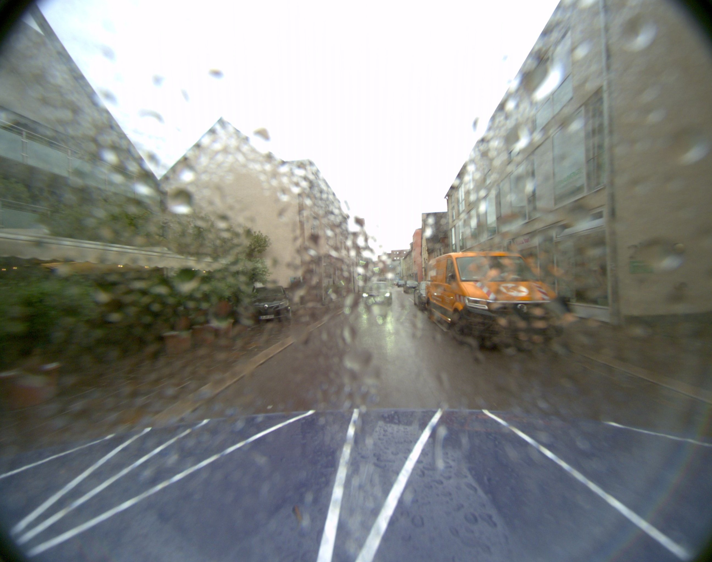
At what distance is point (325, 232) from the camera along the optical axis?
1825 cm

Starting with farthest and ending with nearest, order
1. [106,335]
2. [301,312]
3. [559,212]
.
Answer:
[301,312]
[559,212]
[106,335]

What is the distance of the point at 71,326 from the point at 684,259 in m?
12.2

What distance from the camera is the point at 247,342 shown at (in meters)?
6.86

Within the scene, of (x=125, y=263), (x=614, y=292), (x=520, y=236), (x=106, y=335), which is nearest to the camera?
(x=125, y=263)

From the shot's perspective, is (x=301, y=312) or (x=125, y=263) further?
(x=301, y=312)

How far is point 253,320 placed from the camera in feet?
29.9

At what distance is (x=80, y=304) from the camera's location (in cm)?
363

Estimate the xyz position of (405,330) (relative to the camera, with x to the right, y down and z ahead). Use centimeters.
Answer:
(157, 153, 823)

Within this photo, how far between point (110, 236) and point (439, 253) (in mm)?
29565

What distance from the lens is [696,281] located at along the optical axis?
5.92 meters

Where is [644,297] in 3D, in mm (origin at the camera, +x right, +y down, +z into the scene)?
(6975, 334, 6078)

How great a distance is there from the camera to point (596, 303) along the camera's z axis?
23.3ft

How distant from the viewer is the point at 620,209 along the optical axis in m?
6.14

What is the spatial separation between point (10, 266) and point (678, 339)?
12469mm

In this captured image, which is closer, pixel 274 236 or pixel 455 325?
pixel 455 325

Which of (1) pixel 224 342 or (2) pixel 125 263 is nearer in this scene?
(2) pixel 125 263

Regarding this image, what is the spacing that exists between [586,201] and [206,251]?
42.9 ft

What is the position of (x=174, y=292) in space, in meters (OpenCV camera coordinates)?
(-3.86, 0.19, 5.27)

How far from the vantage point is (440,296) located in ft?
24.9

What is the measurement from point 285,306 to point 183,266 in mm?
4158

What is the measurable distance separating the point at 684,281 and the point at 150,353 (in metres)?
13.1

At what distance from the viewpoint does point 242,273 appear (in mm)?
7696
